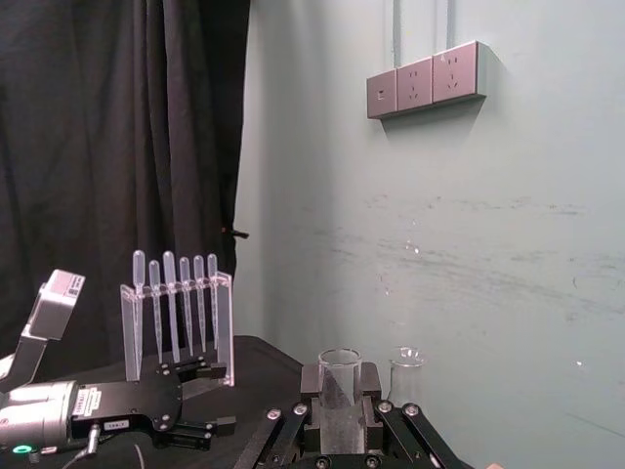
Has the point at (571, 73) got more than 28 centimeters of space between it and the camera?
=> Yes
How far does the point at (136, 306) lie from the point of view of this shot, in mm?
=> About 543 millimeters from the camera.
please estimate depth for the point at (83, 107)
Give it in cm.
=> Roughly 104.2 centimeters from the viewpoint.
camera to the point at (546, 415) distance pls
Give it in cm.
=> About 63.3 centimeters from the camera.
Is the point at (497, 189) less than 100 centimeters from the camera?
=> Yes
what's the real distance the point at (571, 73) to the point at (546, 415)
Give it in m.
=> Around 0.542 meters.
